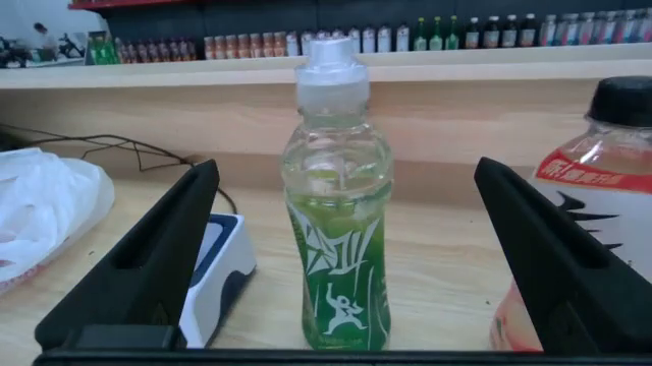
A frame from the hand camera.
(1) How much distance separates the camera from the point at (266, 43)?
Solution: I'd estimate 194.6 centimetres.
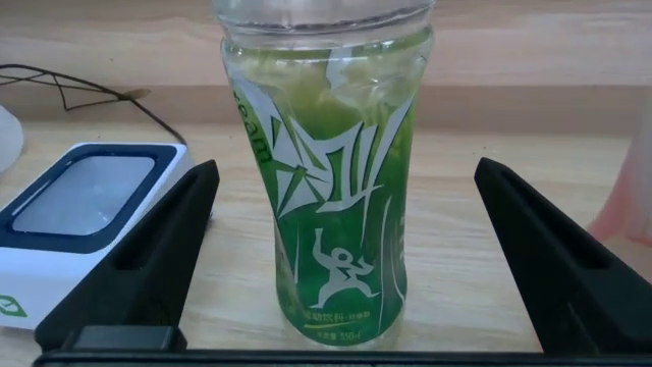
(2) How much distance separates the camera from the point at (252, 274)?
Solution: I'd estimate 22.8 centimetres.
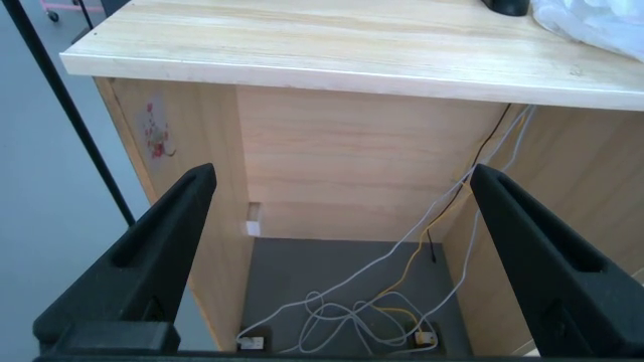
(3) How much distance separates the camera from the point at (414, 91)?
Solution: I'd estimate 27.8 centimetres.
